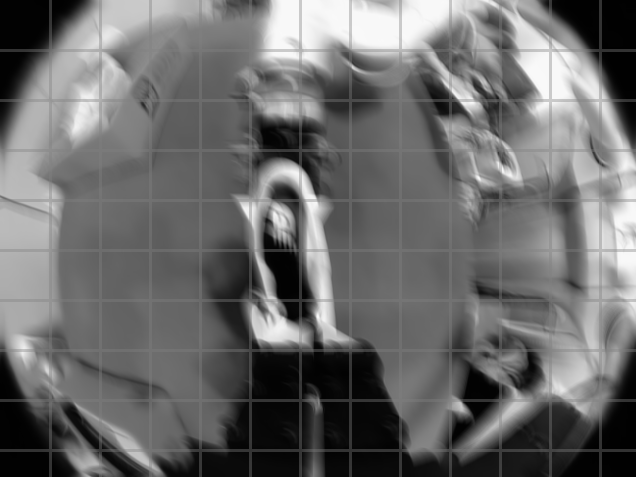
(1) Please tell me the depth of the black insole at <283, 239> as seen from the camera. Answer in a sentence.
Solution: It's roughly 26.6 cm from the lens.
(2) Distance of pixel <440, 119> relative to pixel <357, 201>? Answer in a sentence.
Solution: They're about 92.3 cm apart.
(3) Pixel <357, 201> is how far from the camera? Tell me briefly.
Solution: Looks like 33.1 cm.
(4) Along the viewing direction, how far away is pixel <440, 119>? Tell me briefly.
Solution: Somewhere near 79.5 cm.
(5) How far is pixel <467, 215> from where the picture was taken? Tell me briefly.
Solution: Roughly 88.9 cm from the viewpoint.
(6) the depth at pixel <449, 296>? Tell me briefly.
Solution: Around 35.6 cm.
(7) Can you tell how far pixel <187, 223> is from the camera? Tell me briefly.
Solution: 27.2 cm, roughly.
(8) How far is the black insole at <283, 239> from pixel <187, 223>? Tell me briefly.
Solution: Around 15.4 cm.
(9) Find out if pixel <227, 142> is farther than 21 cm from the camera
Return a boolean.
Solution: True
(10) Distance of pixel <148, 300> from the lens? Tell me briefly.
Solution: 24.5 cm.
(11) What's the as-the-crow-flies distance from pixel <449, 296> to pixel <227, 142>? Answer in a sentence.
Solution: It's about 50.4 cm.
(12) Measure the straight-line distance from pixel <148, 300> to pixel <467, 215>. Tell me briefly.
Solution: Straight line: 126.1 cm.
